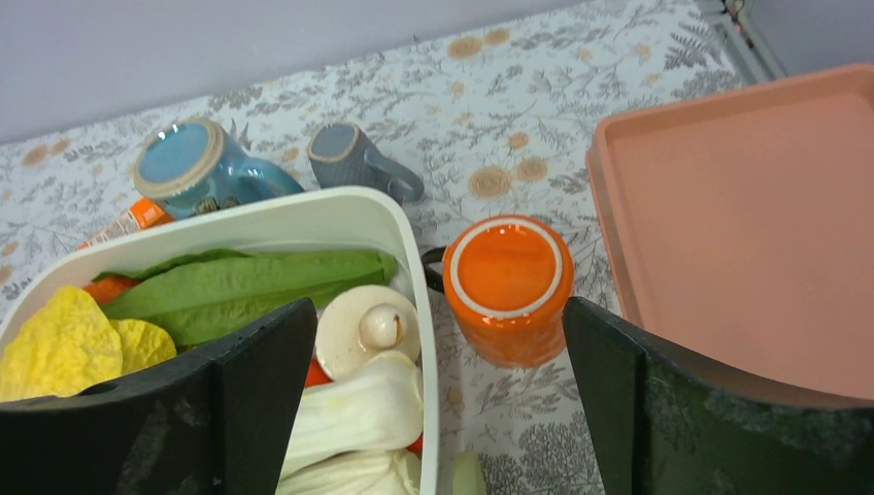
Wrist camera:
How wide is the orange mug, so I know how far to open the claw? Roughly is fine.

approximately 80 mm

So how far is the orange mug seen at x=505, y=283 from the pink tray seen at x=733, y=172? Roughly is fine.

approximately 222 mm

Identify the one closer to the camera: the pink tray or the orange mug.

the orange mug

